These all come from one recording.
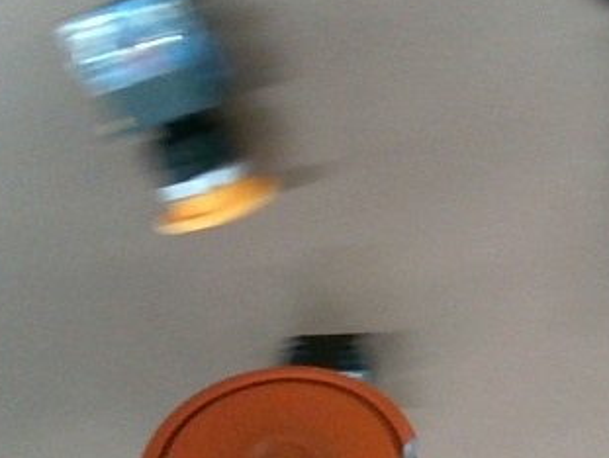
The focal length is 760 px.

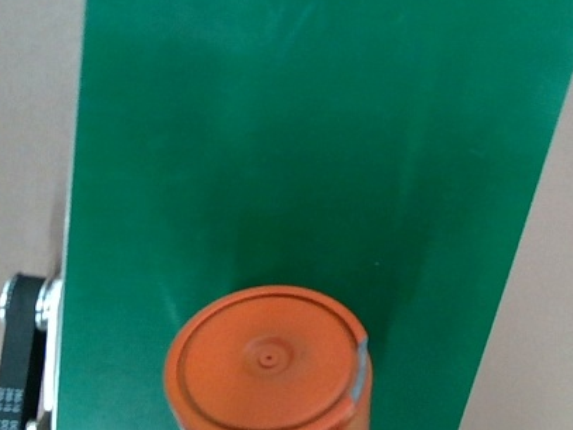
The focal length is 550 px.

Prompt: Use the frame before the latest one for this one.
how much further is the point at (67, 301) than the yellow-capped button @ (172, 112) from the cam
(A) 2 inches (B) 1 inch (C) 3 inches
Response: (C)

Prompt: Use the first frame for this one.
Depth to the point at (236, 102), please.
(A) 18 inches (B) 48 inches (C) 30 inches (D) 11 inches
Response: (D)

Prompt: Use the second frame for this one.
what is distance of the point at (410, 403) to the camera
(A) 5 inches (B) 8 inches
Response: (B)

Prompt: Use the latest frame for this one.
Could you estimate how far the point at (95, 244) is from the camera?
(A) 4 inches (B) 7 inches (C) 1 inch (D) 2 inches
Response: (B)

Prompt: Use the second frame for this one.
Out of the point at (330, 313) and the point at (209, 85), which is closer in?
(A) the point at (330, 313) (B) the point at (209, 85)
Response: (A)

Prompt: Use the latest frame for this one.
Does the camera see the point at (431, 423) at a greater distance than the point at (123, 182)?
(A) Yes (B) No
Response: (A)

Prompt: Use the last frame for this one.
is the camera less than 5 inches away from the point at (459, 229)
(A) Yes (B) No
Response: (B)

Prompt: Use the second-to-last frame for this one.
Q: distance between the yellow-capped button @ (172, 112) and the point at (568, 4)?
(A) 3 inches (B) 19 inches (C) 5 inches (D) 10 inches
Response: (C)

